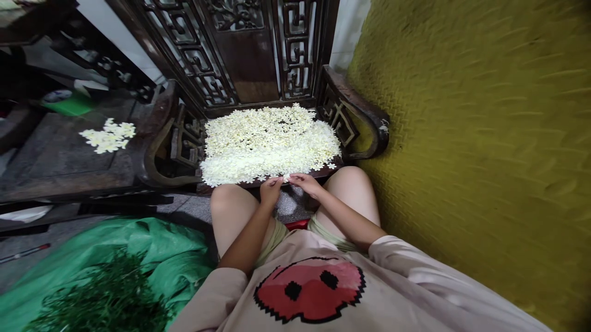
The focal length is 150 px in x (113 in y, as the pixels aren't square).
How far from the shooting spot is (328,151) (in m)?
0.59

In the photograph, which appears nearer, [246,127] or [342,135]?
[342,135]

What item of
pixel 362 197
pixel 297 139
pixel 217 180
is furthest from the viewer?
pixel 297 139

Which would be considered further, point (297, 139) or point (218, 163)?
point (297, 139)

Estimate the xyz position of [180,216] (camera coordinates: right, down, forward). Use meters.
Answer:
(-0.637, 0.385, 0.837)

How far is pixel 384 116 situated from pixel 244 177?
1.638 ft

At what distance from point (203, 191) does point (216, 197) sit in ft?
0.60

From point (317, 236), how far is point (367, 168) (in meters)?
0.35

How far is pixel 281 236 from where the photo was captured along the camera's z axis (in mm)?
399

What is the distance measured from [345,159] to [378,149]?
0.21 m

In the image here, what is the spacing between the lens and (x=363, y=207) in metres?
0.40

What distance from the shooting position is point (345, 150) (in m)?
0.59

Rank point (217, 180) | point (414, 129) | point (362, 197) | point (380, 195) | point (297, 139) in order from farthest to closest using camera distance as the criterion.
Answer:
point (297, 139) → point (217, 180) → point (380, 195) → point (362, 197) → point (414, 129)

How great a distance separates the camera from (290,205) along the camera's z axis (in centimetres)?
84.0

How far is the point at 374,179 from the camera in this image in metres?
0.49

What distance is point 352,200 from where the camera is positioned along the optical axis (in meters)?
0.42

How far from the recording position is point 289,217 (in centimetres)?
81.5

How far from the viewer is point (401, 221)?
1.284 feet

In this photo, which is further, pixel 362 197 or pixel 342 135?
pixel 342 135

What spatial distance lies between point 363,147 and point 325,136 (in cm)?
15.0

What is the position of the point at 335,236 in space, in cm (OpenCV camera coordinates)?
(11.5, 24.1, 37.8)

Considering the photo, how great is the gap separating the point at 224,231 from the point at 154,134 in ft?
1.22

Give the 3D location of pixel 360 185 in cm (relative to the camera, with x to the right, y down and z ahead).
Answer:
(20.1, 7.4, 42.0)
